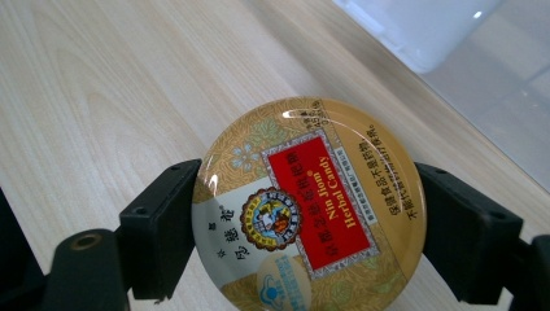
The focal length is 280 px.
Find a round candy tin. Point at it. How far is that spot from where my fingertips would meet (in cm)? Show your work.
Where the fingertips would meet: pixel (296, 171), depth ≈ 11.2 cm
Round candy tin: pixel (310, 215), depth ≈ 7.1 cm
Ahead = object depth - fingertip depth = 7.1 - 11.2 = -4.1 cm
Right of the fingertips ≈ 0.0 cm
Down from the fingertips ≈ 0.9 cm
Distance = sqrt(ahead^2 + right^2 + down^2) = sqrt((-4.1)^2 + 0.0^2 + 0.9^2) = 4.2 cm
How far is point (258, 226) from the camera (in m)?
0.071
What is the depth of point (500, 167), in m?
0.149
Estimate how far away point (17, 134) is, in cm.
17.0
